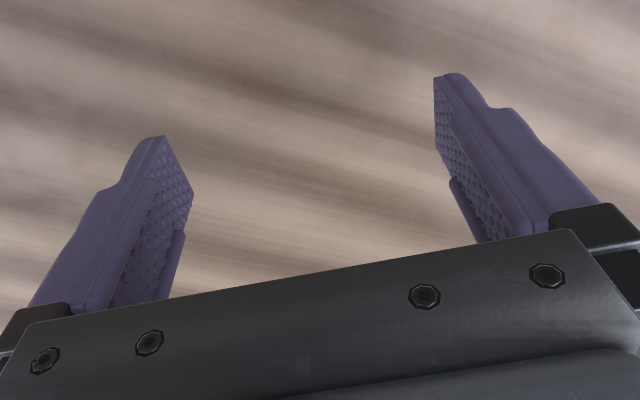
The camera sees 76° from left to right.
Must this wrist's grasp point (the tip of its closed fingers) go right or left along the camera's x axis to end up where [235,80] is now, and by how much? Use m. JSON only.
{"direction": "left", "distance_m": 0.030}

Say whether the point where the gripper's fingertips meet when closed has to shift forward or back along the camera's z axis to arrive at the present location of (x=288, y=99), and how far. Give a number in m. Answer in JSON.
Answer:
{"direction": "forward", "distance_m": 0.028}

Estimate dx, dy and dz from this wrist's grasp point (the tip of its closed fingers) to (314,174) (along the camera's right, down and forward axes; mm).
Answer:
(3, 9, 54)

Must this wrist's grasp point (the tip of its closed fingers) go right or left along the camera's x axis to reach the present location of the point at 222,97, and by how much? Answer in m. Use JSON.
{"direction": "left", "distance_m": 0.036}

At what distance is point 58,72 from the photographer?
0.168m

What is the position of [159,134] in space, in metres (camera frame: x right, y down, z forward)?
(-0.073, -0.030, 0.188)

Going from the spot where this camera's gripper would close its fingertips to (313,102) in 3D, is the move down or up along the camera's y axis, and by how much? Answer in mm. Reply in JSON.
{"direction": "up", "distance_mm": 21}

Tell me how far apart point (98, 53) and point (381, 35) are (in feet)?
0.371

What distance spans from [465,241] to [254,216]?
0.400 ft

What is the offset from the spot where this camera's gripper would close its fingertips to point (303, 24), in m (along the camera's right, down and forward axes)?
(-0.001, -0.047, 0.009)

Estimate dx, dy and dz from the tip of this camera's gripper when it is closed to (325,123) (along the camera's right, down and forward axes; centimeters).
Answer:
(0.8, -1.3, 3.6)

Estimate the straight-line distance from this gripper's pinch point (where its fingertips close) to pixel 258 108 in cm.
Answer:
4.1

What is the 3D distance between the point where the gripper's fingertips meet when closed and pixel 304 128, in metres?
0.039

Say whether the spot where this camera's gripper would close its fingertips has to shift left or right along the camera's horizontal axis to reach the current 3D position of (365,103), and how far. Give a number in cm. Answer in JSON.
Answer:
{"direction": "right", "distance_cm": 2.6}

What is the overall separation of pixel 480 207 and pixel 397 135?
0.285ft

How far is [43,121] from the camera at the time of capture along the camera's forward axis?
0.595 feet

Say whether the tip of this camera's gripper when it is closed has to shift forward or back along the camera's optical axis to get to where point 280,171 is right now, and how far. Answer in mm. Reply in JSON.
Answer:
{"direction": "forward", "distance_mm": 52}

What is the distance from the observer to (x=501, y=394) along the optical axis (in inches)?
1.90

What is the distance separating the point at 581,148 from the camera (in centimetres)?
20.3

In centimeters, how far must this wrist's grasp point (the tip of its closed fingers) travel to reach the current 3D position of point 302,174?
5.4
